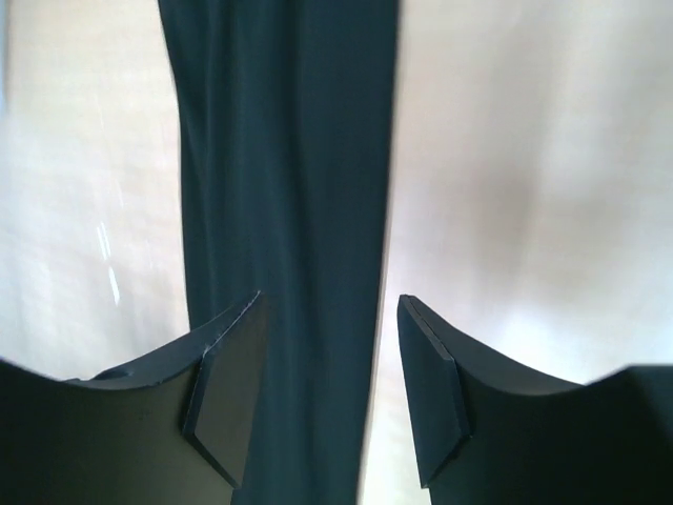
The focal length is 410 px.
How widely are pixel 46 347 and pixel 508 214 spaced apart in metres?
0.545

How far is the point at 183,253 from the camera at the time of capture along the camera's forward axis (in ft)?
1.063

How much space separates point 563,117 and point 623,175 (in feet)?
0.111

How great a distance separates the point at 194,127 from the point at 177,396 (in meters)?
0.264

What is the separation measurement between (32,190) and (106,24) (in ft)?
0.730

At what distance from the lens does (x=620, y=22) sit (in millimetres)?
159

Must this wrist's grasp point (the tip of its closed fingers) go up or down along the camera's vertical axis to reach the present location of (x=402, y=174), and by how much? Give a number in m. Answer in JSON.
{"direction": "up", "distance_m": 0.059}

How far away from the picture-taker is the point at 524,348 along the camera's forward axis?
198 mm

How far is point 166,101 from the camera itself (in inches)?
12.08

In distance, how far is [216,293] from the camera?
30.6 centimetres

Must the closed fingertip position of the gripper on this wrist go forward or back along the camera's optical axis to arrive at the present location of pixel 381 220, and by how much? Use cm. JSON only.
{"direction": "forward", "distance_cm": 7.8}

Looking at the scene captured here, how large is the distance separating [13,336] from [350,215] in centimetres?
55.6

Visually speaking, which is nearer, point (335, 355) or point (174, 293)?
point (335, 355)

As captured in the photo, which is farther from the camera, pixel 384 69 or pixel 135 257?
pixel 135 257

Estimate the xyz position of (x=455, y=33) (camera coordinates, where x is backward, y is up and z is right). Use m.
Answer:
(-0.192, 0.103, 0.055)

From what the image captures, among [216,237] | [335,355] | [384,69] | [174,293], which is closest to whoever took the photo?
[384,69]

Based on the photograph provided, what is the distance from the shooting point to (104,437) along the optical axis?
52 millimetres

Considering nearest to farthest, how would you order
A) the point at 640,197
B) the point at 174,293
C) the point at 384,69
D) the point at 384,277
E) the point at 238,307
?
the point at 238,307, the point at 640,197, the point at 384,69, the point at 384,277, the point at 174,293

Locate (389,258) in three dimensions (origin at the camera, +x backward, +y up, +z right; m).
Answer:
(-0.229, -0.003, 0.029)

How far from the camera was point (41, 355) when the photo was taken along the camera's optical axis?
50.7cm

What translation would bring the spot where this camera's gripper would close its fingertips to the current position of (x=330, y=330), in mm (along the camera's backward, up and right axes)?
(-106, -31, -2)

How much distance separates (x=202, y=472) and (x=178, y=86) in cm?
28.4

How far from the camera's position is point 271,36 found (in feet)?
0.780

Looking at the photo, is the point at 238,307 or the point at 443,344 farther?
the point at 238,307

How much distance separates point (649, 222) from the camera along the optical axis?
16.4cm

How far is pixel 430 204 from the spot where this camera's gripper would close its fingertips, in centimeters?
9.1

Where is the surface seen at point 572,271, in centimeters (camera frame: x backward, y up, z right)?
(-18.2, -0.9, 10.4)
